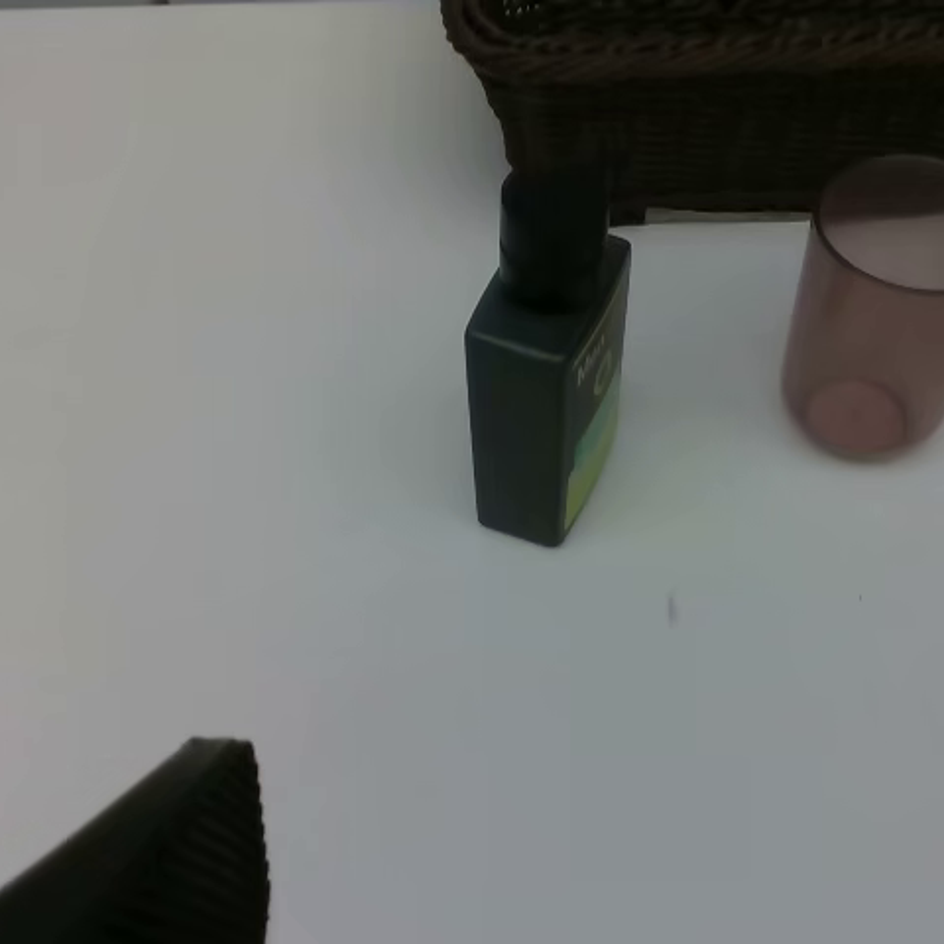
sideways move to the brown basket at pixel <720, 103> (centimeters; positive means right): 5.3
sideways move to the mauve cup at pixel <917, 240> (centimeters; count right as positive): 11.4
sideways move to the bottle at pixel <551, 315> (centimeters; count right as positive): -1.1
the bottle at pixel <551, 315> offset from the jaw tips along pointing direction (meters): 0.235
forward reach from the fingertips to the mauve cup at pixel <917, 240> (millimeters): 310
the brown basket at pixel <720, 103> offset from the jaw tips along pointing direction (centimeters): 38.6
